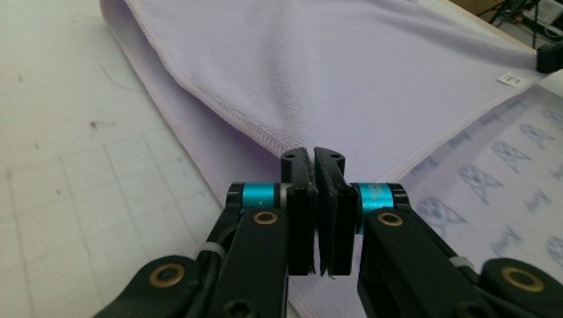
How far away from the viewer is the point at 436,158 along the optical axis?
20.3cm

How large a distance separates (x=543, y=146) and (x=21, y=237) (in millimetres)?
356

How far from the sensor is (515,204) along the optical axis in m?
0.192

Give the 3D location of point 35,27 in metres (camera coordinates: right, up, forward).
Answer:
(-0.172, 0.092, 0.200)

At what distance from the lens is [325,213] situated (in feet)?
0.274

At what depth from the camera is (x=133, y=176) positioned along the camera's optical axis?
0.145 metres

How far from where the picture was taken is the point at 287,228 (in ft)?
0.223

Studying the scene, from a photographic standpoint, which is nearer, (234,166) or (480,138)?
(234,166)

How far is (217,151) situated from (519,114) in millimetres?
285

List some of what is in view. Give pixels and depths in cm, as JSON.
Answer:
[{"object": "stitched hem", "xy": [252, 125], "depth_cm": 14.3}]

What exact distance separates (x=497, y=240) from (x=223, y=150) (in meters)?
0.169

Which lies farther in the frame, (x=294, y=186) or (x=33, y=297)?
(x=33, y=297)

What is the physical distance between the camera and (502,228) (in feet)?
0.577

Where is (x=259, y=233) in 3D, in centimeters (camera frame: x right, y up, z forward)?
(-0.5, -1.7, 6.5)

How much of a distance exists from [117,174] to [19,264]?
50mm

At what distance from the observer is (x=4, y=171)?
0.132m

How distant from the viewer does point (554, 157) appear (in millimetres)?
237

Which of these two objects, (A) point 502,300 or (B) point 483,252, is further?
(B) point 483,252
